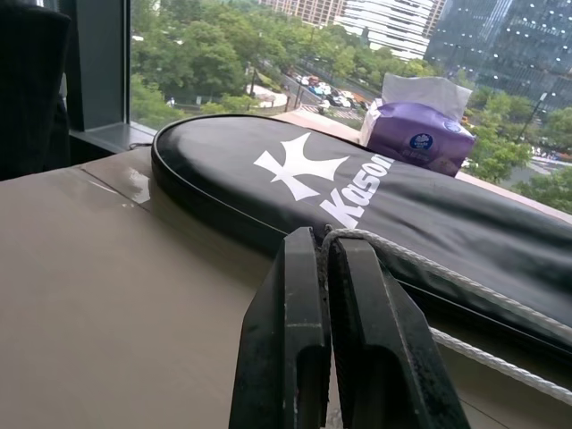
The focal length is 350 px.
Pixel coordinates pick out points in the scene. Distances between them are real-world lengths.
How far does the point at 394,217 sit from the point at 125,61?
1.026 metres

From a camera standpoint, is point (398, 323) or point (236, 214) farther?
point (236, 214)

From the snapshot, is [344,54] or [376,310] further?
[344,54]

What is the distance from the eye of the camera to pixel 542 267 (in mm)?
239

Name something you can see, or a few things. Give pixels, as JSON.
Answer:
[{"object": "twisted white cord", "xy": [464, 284]}]

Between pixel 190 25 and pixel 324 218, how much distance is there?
1103mm

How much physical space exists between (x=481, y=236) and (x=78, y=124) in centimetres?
90.3

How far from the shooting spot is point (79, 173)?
0.257 m

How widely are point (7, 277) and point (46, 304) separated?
0.092ft

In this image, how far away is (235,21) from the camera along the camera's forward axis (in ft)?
3.388

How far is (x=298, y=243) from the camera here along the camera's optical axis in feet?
0.273

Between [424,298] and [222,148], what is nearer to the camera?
[424,298]

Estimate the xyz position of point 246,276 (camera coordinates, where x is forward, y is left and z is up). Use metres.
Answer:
(0.204, 0.024, -0.035)

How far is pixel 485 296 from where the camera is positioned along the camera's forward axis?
19.3 centimetres

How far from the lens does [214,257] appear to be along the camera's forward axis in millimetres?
212

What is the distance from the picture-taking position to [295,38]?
988 mm

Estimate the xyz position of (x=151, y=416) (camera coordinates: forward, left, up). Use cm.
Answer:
(12.7, 5.0, -7.3)

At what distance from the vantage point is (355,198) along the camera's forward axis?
263 millimetres
